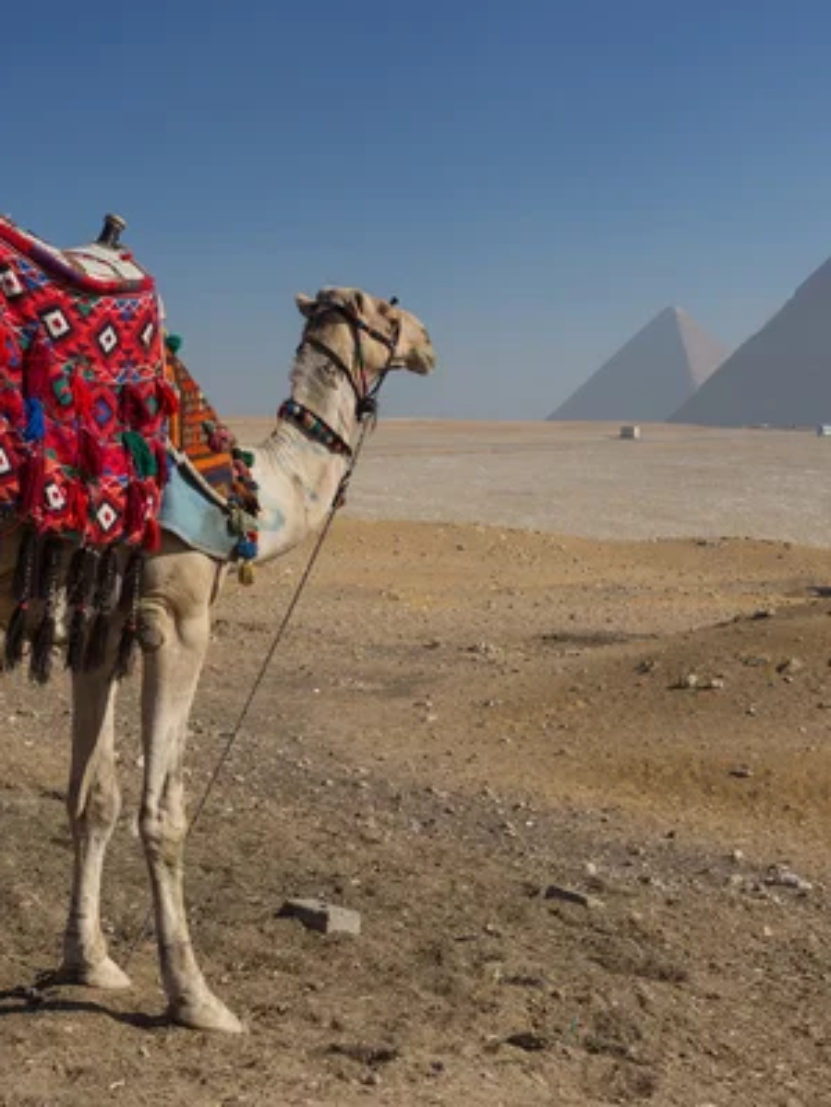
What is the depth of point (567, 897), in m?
8.453
